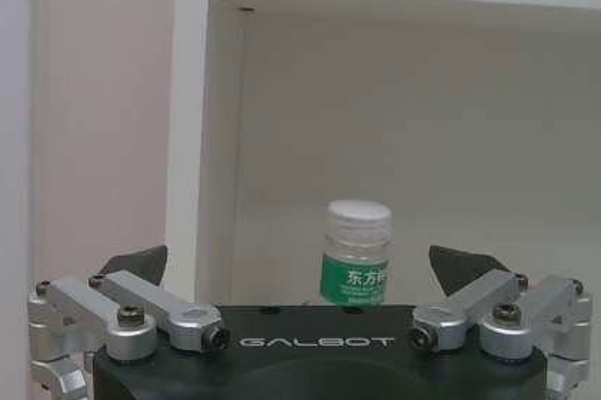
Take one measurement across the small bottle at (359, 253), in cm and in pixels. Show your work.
Real span: about 3.9 cm
Edges: (324, 250), (389, 256)
Span in pixels = sqrt((389 - 324)^2 + (256 - 250)^2) = 65 px
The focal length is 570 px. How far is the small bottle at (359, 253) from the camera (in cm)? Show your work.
Distance from the camera = focal length * real span / span in pixels = 570 * 3.9 / 65 = 34.2 cm
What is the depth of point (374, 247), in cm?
33.2
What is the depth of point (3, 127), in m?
0.551
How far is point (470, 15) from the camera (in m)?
0.372
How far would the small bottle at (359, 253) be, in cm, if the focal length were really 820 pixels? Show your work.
Distance from the camera = focal length * real span / span in pixels = 820 * 3.9 / 65 = 49.2 cm
